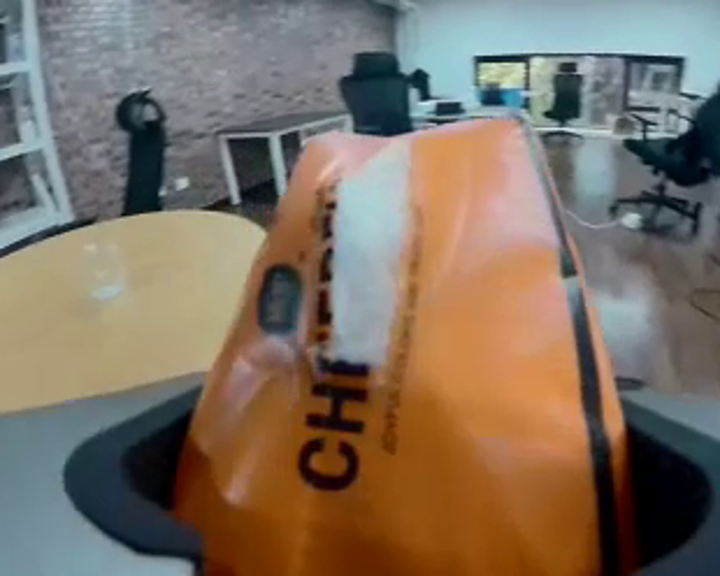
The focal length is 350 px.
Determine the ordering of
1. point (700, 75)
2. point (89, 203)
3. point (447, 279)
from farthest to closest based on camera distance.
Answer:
point (700, 75) > point (89, 203) > point (447, 279)

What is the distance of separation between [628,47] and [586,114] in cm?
121.0

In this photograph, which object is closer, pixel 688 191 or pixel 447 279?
pixel 447 279

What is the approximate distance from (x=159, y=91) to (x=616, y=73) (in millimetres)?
5709

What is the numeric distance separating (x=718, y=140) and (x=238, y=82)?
146.38 inches

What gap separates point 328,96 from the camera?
12.827ft

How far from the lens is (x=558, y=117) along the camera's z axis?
156.91 inches

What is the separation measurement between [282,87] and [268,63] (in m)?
0.30

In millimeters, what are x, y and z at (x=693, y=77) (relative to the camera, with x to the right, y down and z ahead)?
(4579, -2653, 2926)

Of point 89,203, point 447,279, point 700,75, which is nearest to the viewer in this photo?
point 447,279

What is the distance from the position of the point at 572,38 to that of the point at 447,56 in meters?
1.91

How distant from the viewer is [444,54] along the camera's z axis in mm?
4437

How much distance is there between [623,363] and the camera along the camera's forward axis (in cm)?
114.9

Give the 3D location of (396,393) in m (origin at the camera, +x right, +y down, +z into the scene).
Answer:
(0.008, 0.023, 0.078)

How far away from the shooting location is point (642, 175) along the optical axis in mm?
2645

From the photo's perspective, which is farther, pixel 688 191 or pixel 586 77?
pixel 586 77

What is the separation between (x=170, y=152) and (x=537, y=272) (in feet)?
10.27

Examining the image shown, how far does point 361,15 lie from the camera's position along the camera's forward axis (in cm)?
394.5

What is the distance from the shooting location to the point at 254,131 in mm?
2661

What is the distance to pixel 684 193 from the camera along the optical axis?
215.1cm

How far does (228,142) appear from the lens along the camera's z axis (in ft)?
9.76

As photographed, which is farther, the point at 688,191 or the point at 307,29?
the point at 307,29

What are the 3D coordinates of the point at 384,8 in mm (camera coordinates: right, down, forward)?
(282, -4326, 4331)
